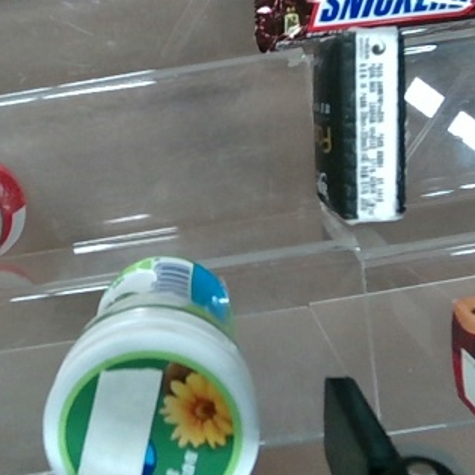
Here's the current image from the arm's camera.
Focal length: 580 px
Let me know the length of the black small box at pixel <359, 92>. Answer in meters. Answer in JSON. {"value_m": 0.076}
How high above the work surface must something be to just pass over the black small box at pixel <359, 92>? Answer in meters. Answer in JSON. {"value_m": 0.143}
